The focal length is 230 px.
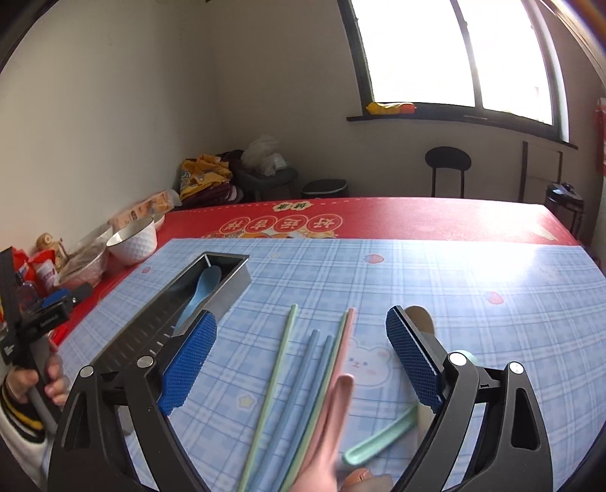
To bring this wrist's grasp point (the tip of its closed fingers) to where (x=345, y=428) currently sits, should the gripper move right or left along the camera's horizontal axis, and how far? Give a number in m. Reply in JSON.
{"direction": "right", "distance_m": 0.035}

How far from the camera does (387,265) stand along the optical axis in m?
0.31

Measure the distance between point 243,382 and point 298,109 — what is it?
1262 mm

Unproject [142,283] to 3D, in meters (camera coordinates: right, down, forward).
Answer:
(-0.308, 0.063, 0.385)

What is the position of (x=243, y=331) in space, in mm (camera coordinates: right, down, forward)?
(-64, 92, 253)

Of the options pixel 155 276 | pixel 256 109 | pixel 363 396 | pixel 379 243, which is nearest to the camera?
pixel 363 396

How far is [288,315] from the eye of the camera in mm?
263

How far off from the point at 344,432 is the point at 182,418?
5.79 inches

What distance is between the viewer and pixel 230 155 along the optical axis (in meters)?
1.13

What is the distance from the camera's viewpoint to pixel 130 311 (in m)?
0.31

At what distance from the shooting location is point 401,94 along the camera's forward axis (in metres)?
0.98

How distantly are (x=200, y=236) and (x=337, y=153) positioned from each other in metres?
0.90

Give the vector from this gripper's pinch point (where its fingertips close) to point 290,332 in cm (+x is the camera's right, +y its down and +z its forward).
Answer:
(-1.0, 5.0, 11.1)

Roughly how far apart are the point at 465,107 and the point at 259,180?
1200mm

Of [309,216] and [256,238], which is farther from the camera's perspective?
[309,216]

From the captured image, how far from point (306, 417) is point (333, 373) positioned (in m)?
0.05

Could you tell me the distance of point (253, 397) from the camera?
0.18 metres

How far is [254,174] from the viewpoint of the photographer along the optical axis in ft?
3.54

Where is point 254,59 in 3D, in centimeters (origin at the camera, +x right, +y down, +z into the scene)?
(-25.4, -109.5, 98.7)

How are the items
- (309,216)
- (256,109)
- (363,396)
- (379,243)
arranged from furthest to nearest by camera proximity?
1. (256,109)
2. (309,216)
3. (379,243)
4. (363,396)

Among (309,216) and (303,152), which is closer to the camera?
(309,216)

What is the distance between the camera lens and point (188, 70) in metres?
0.91

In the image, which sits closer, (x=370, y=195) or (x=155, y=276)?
(x=155, y=276)

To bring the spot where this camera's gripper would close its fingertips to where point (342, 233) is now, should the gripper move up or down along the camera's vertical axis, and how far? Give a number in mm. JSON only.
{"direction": "up", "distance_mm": 69}

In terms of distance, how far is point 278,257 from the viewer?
0.38 metres

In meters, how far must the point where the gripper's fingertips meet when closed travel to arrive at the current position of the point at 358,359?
0.11

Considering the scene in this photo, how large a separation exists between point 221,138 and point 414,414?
150.6 cm
